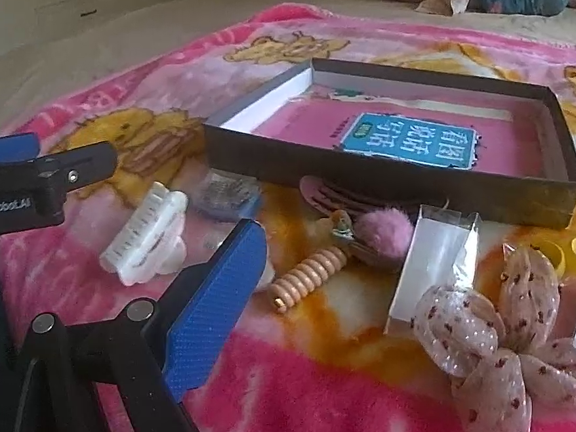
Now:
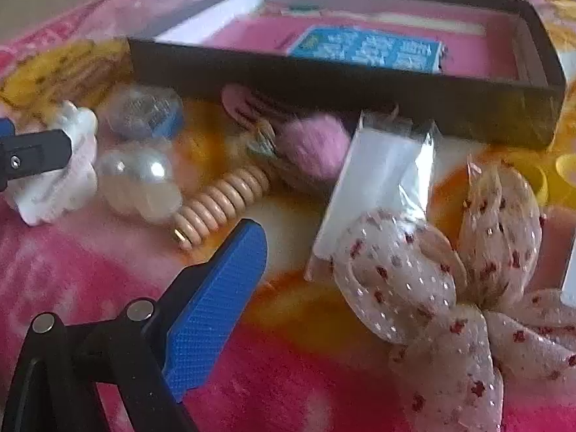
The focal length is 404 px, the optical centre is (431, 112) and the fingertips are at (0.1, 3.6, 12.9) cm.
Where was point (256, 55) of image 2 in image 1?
[323, 150]
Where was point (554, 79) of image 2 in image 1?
[572, 172]
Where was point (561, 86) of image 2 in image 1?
out of view
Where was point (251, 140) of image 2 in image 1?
[333, 227]
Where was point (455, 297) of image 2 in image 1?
[498, 344]
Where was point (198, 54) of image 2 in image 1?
[269, 145]
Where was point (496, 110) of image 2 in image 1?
[524, 199]
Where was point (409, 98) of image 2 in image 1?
[456, 191]
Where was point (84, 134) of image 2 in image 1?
[177, 211]
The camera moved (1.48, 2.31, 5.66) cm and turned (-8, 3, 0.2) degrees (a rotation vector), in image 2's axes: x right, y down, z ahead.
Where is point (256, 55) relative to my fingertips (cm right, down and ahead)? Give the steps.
Same point in image 1: (323, 150)
Lens distortion: too large to triangulate
Estimated depth ≈ 21.7 cm
Right of the camera ≈ -10.1 cm
Down from the camera ≈ -3.3 cm
From the fingertips = (right, down, depth) - fingertips = (-10.1, -3.3, 21.7) - (0.1, 3.6, 12.9) = (-10.2, -6.9, 8.8) cm
Between the fingers? no
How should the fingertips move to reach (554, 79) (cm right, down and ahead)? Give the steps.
Same point in image 1: (572, 172)
Lens distortion: too large to triangulate
Estimated depth ≈ 24.4 cm
Right of the camera ≈ 7.7 cm
Down from the camera ≈ -2.1 cm
From the fingertips = (right, down, depth) - fingertips = (7.7, -2.1, 24.4) - (0.1, 3.6, 12.9) = (7.6, -5.7, 11.5) cm
Between the fingers? no
